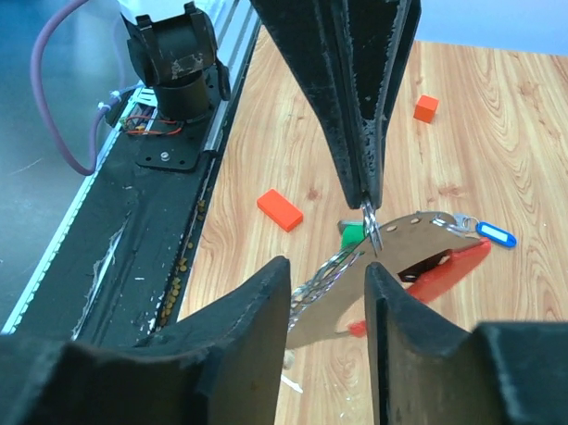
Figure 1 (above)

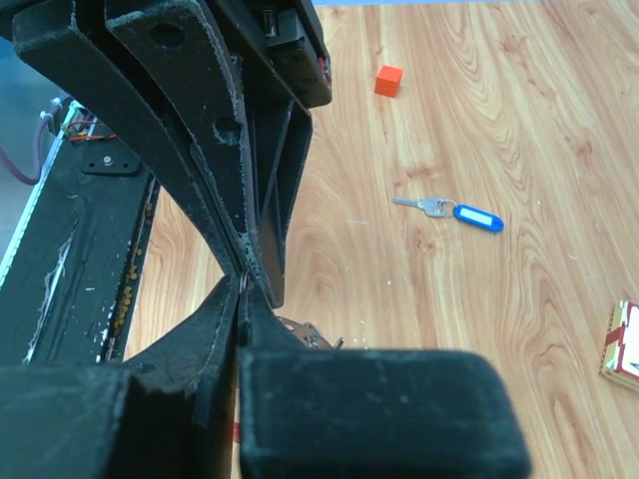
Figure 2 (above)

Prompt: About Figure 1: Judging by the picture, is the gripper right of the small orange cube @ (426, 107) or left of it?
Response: left

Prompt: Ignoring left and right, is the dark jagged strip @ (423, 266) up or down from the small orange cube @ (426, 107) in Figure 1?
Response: down

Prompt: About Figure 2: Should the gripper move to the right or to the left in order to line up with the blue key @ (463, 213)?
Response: right

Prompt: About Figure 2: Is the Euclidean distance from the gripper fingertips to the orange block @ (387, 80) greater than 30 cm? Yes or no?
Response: yes

